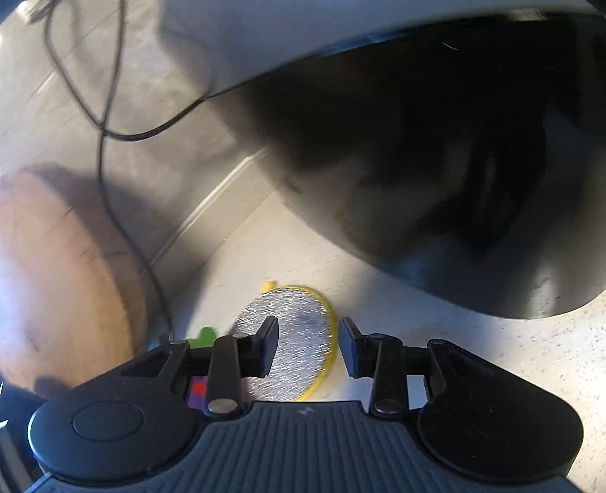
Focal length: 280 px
Need to know the nearer one: the spot at pixel (137, 93) or the spot at pixel (367, 298). -> the spot at pixel (367, 298)
How far is the spot at pixel (190, 474) from the spot at pixel (317, 265)? -> 18.5 cm
How far into the scene is the spot at pixel (317, 265), counting from the camera? -> 21.4 cm
I'd like to know which is nearer the camera: the spot at pixel (254, 287) or the spot at pixel (131, 431). -> the spot at pixel (131, 431)
how far away is the spot at pixel (131, 431) from the spot at pixel (137, 93) -> 35.5 cm
Is the spot at pixel (162, 134) more distant from the camera than 10 cm? -> yes
Is the camera more than 2 cm away from the spot at pixel (190, 474)? -> yes
